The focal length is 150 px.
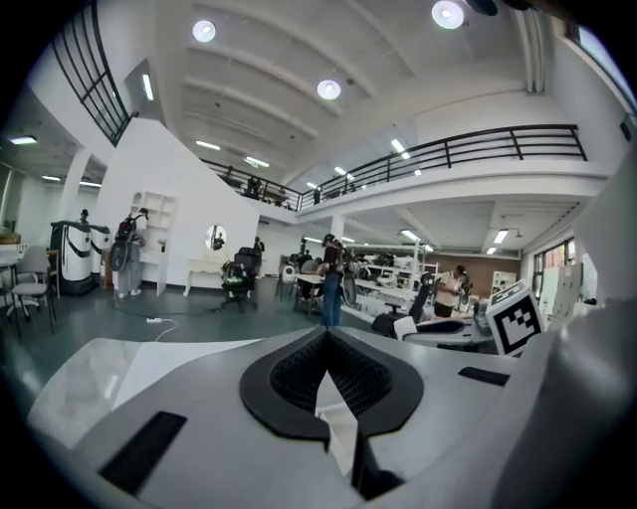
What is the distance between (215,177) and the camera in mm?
2636

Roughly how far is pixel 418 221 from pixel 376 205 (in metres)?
1.674

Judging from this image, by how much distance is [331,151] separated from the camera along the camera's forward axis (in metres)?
4.615

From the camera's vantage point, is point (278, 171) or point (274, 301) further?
point (278, 171)

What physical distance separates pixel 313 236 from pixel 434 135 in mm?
5757

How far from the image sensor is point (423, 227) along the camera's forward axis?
154.18 inches

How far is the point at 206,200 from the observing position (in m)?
2.597

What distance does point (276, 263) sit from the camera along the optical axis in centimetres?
600.7

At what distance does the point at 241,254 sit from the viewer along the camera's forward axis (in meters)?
2.727

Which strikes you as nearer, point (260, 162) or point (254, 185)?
point (254, 185)

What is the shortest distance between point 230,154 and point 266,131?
2.447 metres

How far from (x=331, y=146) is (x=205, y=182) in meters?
4.175

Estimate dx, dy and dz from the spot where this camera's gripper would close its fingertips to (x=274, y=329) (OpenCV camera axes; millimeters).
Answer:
(-732, 1066, 1897)

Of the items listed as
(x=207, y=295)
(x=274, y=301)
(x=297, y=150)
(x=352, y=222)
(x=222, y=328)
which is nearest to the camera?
(x=222, y=328)

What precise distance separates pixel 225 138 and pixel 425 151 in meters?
7.564

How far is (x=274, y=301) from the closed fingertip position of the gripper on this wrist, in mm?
3431

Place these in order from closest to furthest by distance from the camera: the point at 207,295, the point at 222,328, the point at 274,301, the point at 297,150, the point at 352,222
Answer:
the point at 222,328, the point at 207,295, the point at 274,301, the point at 352,222, the point at 297,150

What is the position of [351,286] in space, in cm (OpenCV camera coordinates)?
(39.9, 47.3, 207.6)

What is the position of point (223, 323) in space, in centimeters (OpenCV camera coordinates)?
(-141.2, 99.2, 177.8)

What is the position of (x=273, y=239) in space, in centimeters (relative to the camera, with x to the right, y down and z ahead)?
(-202.3, -58.2, 584.2)

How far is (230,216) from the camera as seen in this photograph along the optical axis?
298.1 cm

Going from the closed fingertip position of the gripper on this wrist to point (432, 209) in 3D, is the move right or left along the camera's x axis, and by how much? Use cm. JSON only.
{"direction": "right", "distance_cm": 248.5}

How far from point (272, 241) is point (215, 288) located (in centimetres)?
312.7

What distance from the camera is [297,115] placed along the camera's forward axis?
4283 mm

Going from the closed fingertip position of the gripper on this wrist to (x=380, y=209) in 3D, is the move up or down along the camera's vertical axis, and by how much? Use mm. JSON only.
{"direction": "up", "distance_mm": 966}

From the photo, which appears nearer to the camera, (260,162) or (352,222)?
(352,222)

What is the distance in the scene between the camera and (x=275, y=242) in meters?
5.916
